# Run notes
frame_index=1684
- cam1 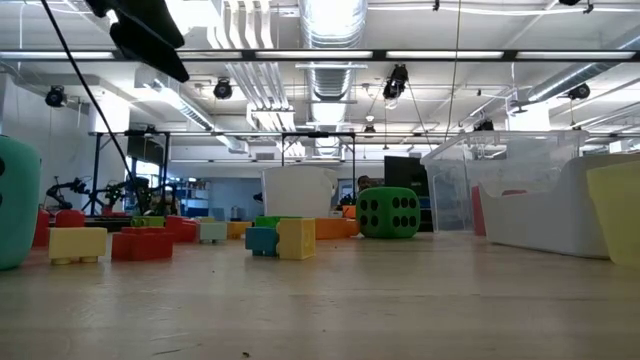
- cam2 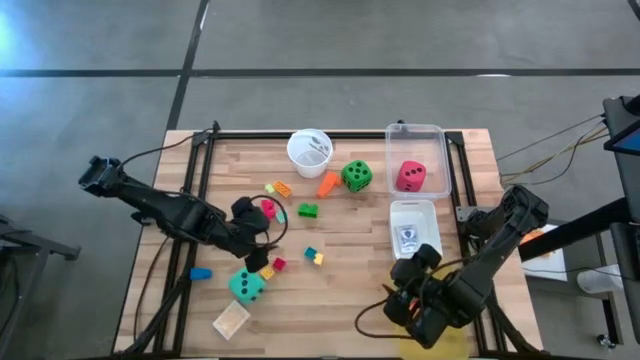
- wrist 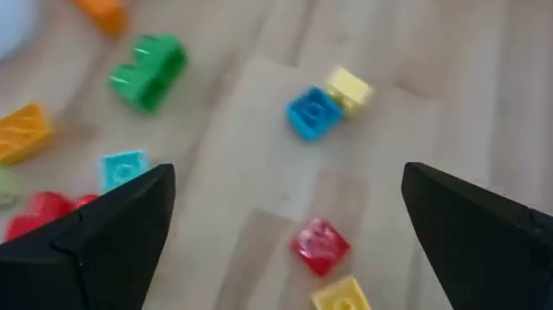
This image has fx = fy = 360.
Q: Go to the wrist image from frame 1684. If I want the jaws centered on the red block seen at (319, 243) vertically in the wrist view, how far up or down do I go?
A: 11.9 cm down
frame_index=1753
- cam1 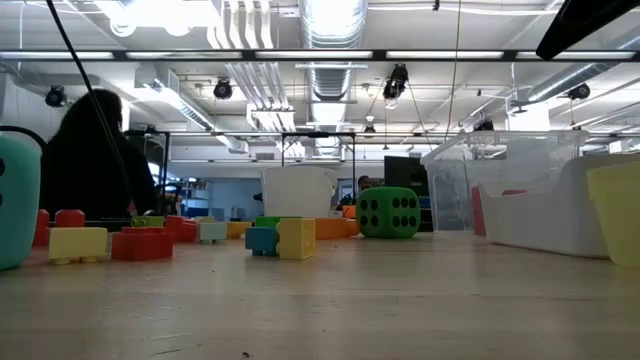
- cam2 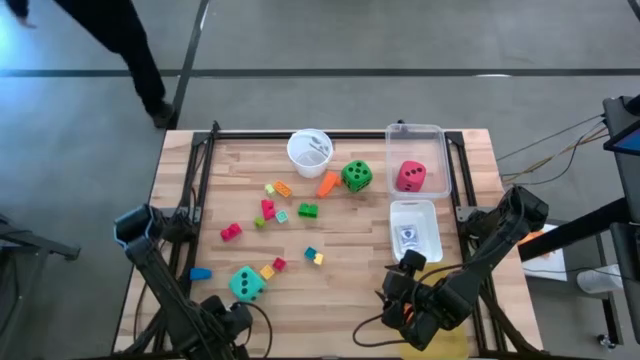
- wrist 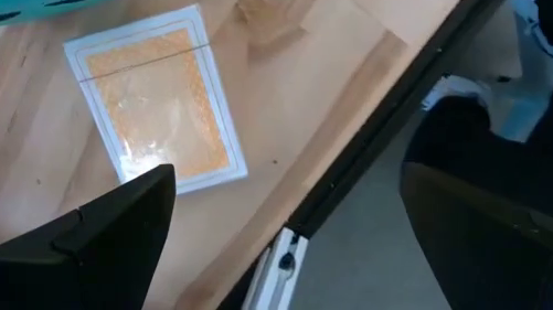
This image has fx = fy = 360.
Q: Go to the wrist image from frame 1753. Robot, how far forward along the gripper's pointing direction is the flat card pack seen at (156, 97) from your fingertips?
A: 7.0 cm
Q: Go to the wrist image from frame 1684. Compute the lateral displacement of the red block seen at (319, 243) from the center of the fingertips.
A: 3.3 cm right
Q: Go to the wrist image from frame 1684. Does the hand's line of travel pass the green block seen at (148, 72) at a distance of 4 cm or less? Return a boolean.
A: false
